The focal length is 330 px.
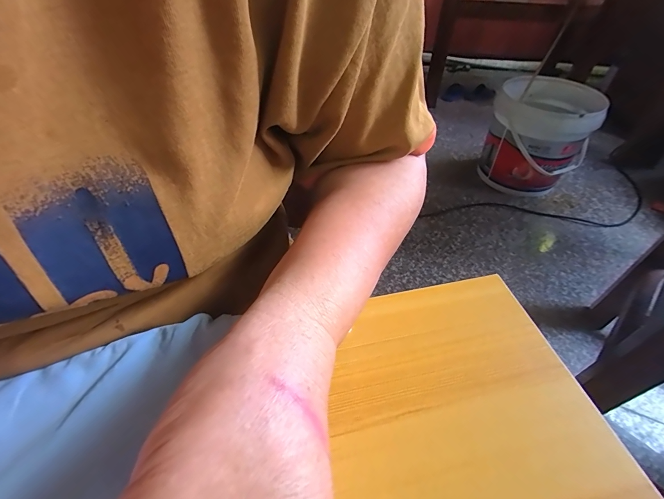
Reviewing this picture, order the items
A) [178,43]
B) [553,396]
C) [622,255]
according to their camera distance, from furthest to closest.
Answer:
[622,255] → [553,396] → [178,43]

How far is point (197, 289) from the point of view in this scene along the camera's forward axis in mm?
215

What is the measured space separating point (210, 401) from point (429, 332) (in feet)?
0.450

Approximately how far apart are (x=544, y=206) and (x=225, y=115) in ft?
4.126

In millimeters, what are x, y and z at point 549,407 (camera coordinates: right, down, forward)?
(109, 79, 163)

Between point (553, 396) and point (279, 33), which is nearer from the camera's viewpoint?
point (279, 33)

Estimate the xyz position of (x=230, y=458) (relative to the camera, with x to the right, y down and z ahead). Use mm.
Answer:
(-26, 53, 83)

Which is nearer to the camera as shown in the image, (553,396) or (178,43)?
(178,43)

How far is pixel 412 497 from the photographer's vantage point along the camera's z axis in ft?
0.455

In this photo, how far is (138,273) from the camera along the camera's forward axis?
0.150 meters

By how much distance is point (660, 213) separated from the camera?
1.099 metres

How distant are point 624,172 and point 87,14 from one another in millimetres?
1705

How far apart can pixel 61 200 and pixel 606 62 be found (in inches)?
95.60

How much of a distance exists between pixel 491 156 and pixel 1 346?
4.228ft

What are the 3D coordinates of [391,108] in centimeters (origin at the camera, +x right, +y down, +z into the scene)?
(3.6, -8.6, 19.9)

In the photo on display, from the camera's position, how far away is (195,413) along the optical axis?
89 millimetres

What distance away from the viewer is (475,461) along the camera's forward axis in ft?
0.485

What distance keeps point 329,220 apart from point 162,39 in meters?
0.106

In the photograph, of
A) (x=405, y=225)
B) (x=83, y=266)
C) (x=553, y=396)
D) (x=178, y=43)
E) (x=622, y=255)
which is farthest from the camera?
(x=622, y=255)

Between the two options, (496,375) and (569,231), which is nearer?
(496,375)

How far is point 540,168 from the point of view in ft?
3.434

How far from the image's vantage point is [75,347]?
0.179m

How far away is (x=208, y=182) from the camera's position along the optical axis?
0.150m
